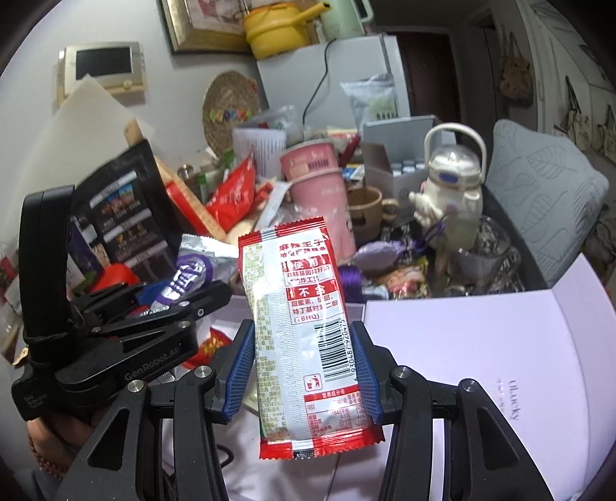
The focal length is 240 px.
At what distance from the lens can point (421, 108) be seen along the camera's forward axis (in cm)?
258.0

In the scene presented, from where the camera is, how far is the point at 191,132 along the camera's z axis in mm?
539

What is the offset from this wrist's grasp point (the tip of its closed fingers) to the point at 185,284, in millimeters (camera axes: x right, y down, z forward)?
(-86, -21, 26)

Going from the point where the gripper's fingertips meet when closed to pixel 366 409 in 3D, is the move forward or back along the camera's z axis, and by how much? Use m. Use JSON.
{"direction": "back", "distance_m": 0.049}

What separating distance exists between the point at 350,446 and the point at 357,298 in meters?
0.17

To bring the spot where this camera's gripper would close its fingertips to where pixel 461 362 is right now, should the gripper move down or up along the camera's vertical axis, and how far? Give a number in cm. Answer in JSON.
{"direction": "down", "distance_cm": 4.3}

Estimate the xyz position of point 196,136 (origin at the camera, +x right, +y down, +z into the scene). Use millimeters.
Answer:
(-304, -362, 561)

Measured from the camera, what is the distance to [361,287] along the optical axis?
0.24 metres

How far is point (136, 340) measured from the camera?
9.5 cm

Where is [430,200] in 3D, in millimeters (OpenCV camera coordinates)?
(179, -88, 291)

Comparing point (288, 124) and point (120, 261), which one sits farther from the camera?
point (288, 124)

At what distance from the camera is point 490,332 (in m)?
0.15

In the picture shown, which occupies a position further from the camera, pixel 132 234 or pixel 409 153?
pixel 409 153

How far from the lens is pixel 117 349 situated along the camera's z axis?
8.3 cm

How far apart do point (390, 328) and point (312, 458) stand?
145 millimetres

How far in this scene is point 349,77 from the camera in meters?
0.60

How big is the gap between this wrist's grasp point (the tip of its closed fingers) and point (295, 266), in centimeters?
3.5

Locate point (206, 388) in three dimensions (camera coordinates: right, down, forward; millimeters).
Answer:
(-33, 44, 70)

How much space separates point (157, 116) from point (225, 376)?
628mm

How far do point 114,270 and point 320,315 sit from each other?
10.14 inches

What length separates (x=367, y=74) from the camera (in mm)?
580

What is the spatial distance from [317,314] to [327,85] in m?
0.82

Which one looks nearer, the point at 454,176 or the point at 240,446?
the point at 240,446

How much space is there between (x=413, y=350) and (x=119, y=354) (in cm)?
20.2

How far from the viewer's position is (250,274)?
0.440 feet

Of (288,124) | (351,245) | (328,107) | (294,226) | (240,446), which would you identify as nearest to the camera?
(294,226)

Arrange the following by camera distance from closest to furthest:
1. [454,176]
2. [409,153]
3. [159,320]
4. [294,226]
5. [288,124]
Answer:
[159,320] → [294,226] → [454,176] → [288,124] → [409,153]
